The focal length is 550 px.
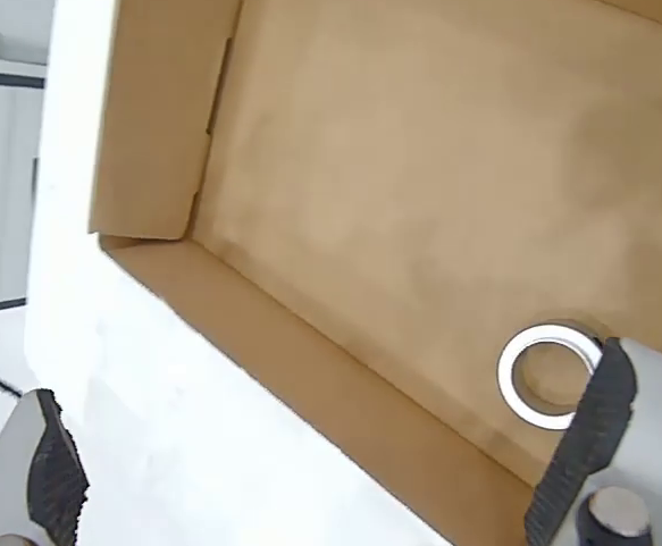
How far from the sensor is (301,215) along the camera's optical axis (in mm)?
334

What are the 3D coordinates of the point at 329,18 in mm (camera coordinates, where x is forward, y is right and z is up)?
(306, -2, 132)

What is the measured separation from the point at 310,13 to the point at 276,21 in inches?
0.99

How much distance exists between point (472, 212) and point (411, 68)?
76 mm

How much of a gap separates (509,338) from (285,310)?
0.141 meters

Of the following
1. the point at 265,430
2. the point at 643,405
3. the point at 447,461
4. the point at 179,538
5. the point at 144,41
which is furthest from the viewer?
the point at 179,538

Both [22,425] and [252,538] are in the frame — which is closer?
[22,425]

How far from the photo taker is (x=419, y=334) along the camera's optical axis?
29.5 centimetres

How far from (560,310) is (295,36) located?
20.5cm

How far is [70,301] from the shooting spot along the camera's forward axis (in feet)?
1.718

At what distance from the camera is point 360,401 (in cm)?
28.8

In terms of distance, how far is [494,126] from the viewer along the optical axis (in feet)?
0.844

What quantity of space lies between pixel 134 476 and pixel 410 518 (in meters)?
0.314

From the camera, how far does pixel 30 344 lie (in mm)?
597

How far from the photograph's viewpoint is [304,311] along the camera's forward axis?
0.341m

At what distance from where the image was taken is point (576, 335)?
9.09 inches

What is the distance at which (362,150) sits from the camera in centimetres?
30.3

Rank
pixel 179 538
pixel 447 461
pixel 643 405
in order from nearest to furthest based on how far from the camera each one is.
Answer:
pixel 643 405, pixel 447 461, pixel 179 538

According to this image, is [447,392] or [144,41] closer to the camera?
[447,392]

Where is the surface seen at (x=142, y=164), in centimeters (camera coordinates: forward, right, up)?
(34.7, -11.6, 6.5)

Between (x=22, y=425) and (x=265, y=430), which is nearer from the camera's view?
(x=22, y=425)

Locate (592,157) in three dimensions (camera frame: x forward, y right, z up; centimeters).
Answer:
(23.3, 10.8, 4.8)

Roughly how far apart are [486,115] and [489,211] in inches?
1.70
